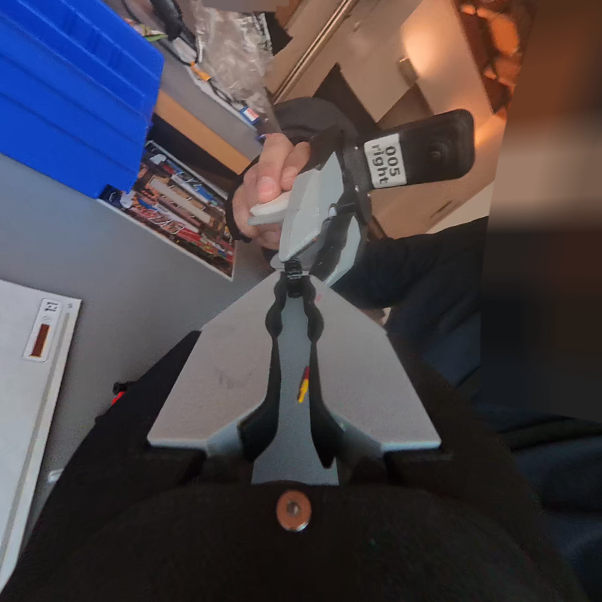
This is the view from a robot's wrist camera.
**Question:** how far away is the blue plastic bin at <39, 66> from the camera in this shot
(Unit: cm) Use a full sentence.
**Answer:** Relative to the camera, the blue plastic bin at <39, 66> sits at a depth of 19.9 cm.

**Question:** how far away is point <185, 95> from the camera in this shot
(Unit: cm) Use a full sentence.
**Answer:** Relative to the camera, point <185, 95> sits at a depth of 44.3 cm.

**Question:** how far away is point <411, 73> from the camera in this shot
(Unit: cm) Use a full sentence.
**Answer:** Relative to the camera, point <411, 73> sits at a depth of 496.7 cm.

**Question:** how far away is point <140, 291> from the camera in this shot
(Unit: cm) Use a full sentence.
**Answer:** Relative to the camera, point <140, 291> sits at a depth of 25.5 cm.

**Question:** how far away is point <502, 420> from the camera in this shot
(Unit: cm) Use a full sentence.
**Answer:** Relative to the camera, point <502, 420> sits at a depth of 29.1 cm.

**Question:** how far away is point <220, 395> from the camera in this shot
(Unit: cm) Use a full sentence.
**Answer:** Relative to the camera, point <220, 395> sits at a depth of 7.4 cm.

